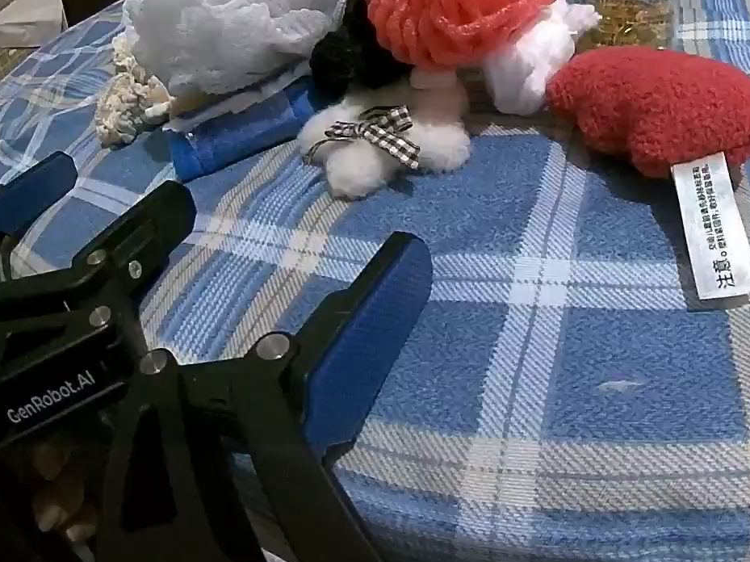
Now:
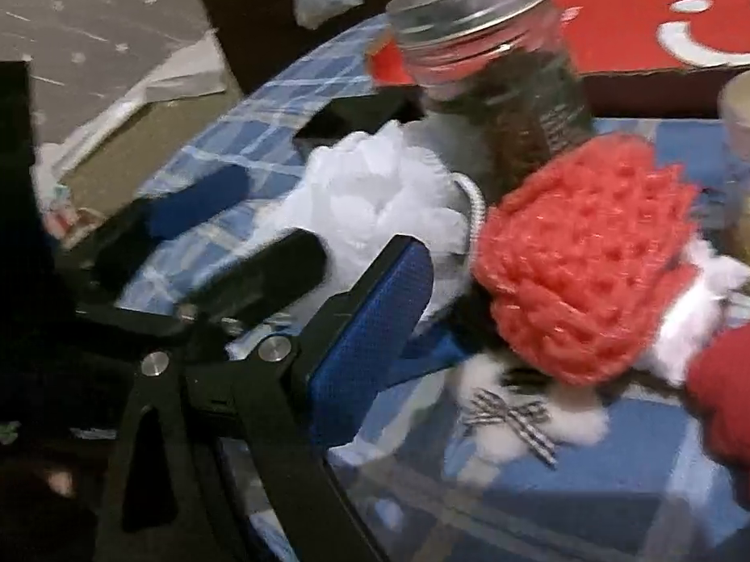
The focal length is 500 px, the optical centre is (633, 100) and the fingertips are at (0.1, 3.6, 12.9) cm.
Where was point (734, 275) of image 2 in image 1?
[587, 14]
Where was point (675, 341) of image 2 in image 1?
[535, 56]
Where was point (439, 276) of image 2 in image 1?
[315, 6]
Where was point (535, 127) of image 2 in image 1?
out of view
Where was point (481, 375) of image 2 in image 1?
[339, 116]
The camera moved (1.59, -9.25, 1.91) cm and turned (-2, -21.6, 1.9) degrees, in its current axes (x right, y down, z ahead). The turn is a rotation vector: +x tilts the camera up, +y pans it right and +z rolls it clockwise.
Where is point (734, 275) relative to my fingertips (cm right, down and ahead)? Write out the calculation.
Match in image 1: (587, 14)
Lens distortion: small
Without the rotation = (587, 14) rotated by (2, 21.6, -1.9) degrees = (777, -9)
Parallax in y = -9 − 275 = -284 px
Pixels from centre = -9 − 100 = -109 px
Depth = (focal length × move down − pixels from centre × move ahead) ÷ parallax = (500 × (-9.25) − (-109) × 1.91) ÷ (-284) = (-4625 − (-208.19)) ÷ (-284) = -4416.81 ÷ (-284) = 15.6 cm
Right of the camera ≈ 3.3 cm
Down from the camera ≈ 5.8 cm
From the fingertips = (right, down, depth) − fingertips = (3.3, 5.8, 15.6) − (0.1, 3.6, 12.9) = (3.2, 2.2, 2.7) cm
If I closed now, would that point be between the fingertips? no
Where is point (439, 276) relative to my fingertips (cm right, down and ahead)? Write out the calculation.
Match in image 1: (315, 6)
Lens distortion: too large to triangulate
Estimated depth ≈ 14.5 cm
Right of the camera ≈ -6.2 cm
Down from the camera ≈ 5.7 cm
From the fingertips = (right, down, depth) − fingertips = (-6.2, 5.7, 14.5) − (0.1, 3.6, 12.9) = (-6.3, 2.1, 1.6) cm
If I closed now, would that point be between the fingertips? no
